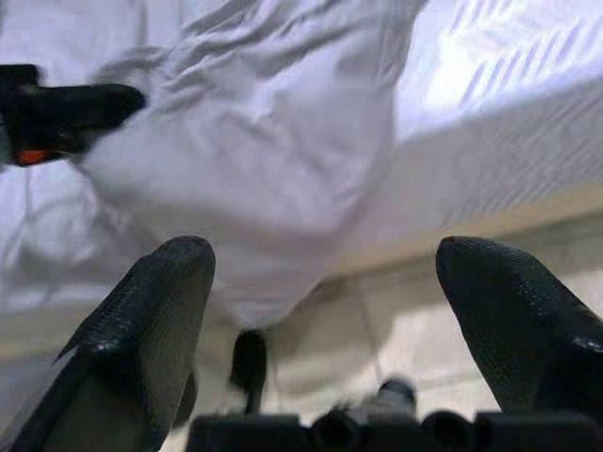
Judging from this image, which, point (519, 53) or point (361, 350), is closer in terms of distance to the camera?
point (519, 53)

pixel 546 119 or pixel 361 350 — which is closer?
pixel 546 119

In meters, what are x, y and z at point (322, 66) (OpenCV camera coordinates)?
(0.014, -0.110, 0.270)

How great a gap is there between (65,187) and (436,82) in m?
0.341

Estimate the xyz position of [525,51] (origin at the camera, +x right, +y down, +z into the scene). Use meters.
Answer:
(0.175, -0.134, 0.299)

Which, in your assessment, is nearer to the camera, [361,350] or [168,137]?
[168,137]

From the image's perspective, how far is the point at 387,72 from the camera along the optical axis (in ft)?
0.981

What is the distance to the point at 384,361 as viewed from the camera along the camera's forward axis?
65.5 cm

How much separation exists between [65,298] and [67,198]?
0.126m

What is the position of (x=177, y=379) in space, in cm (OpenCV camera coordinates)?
(-2.5, 3.1, 7.6)

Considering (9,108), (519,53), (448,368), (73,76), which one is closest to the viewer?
(9,108)

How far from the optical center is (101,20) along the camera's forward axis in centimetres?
39.6

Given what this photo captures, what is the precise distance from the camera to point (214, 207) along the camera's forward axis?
0.911ft

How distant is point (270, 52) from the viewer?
0.274 m

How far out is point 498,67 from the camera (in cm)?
30.0

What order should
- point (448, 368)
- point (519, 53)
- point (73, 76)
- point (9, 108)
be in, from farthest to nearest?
point (448, 368) → point (73, 76) → point (519, 53) → point (9, 108)

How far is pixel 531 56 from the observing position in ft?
0.978

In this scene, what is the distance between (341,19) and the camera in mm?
272

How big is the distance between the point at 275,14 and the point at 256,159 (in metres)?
0.107

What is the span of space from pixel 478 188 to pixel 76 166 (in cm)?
39.1

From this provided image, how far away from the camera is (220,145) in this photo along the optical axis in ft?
0.897

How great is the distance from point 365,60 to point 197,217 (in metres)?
0.168

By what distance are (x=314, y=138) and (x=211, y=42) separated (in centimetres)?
10.5
